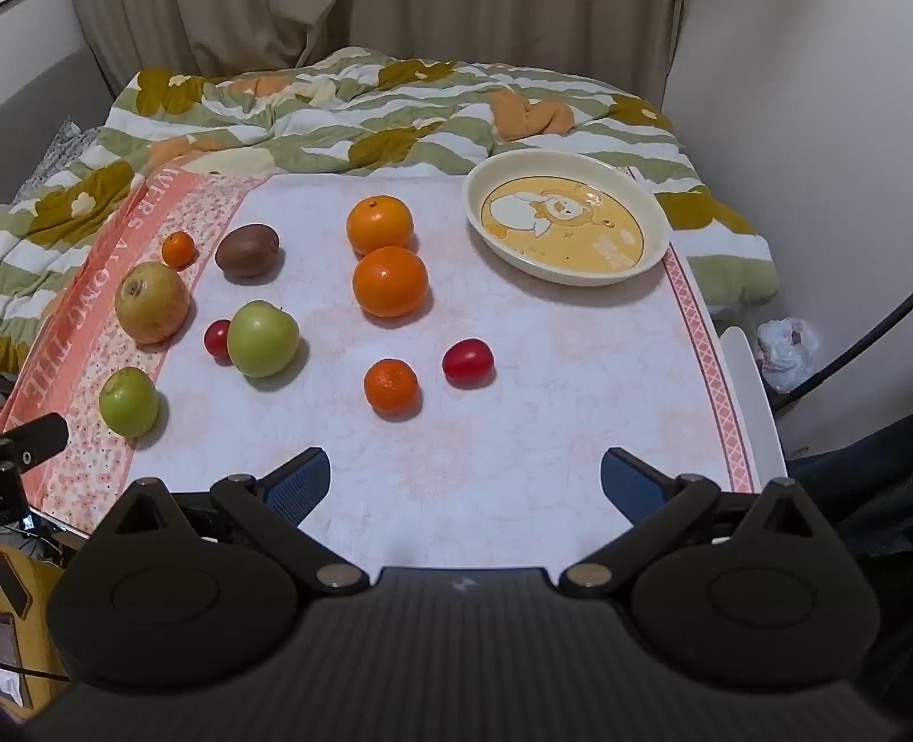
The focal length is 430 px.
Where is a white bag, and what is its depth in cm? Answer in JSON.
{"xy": [787, 348], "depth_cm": 66.0}
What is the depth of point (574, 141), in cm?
86.1
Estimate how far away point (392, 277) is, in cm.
30.6
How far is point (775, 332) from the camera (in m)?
0.684
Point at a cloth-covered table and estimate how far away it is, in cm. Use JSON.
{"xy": [570, 365], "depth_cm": 31.4}
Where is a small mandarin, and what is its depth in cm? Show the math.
Position in the image: (391, 385)
Opposite edges: (391, 359), (391, 414)
Span in pixels = 414 - 359 = 55 px
Actual span ≈ 3.6 cm
Depth = focal length · actual span / span in pixels = 430 · 3.6 / 55 = 28.1 cm
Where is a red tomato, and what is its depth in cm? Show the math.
Position in the image: (468, 362)
Opposite edges: (442, 369), (494, 359)
Span in pixels = √((494 - 442)² + (369 - 359)²) = 53 px
Actual span ≈ 3.6 cm
Depth = focal length · actual span / span in pixels = 430 · 3.6 / 53 = 29.2 cm
